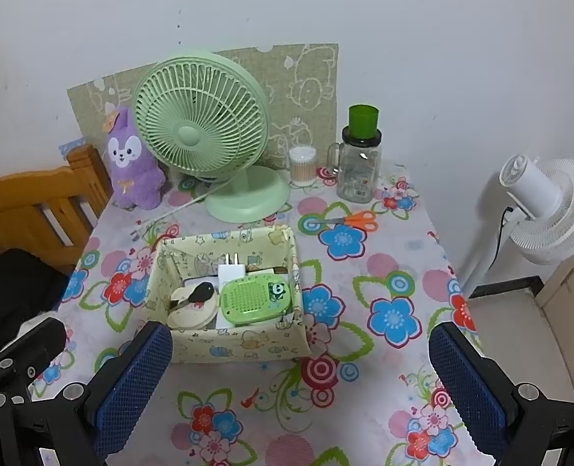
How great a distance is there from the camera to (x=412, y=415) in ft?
1.04

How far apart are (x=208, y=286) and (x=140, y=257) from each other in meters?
0.21

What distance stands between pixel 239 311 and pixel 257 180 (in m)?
0.33

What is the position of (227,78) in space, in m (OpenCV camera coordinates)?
(-0.078, -0.199, 0.364)

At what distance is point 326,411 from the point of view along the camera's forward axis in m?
0.34

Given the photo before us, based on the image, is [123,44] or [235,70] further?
[123,44]

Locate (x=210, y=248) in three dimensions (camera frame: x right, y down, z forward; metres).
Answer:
(-0.110, 0.022, 0.435)

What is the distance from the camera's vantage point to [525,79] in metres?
0.52

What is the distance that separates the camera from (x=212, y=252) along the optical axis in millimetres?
440

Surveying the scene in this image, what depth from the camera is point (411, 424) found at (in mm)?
309

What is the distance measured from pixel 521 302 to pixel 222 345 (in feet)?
4.77

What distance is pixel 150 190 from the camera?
61.6cm

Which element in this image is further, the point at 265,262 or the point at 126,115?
the point at 126,115

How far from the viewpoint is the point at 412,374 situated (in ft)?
1.17

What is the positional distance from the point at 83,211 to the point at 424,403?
0.92 m

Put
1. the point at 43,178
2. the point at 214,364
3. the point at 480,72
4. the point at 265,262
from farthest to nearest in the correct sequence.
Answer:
1. the point at 43,178
2. the point at 480,72
3. the point at 265,262
4. the point at 214,364

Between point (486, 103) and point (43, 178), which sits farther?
point (43, 178)

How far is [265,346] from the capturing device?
349 millimetres

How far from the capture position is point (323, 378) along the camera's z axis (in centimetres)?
36.9

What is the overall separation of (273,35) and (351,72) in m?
0.17

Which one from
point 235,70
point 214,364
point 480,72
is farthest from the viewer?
point 480,72

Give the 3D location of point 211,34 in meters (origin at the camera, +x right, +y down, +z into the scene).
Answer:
(-0.147, -0.374, 0.491)

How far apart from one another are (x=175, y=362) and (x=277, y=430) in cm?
16.4
